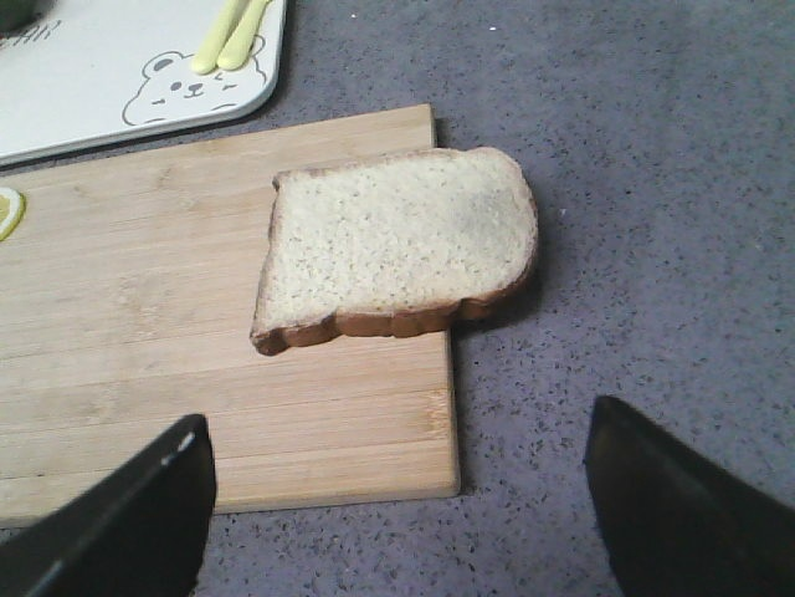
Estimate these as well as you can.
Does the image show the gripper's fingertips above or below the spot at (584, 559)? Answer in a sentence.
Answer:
In the image, the gripper's fingertips are above the spot at (584, 559).
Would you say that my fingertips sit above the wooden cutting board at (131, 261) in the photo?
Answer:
No.
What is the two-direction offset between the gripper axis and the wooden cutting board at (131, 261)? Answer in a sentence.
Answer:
Move the gripper 15.6 centimetres to the left and 4.1 centimetres down.
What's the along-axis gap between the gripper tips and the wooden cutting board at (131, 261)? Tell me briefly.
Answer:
Around 23.7 centimetres to go.
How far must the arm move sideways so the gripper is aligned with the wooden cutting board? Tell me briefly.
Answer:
Best guess: 15.6 centimetres to the left.
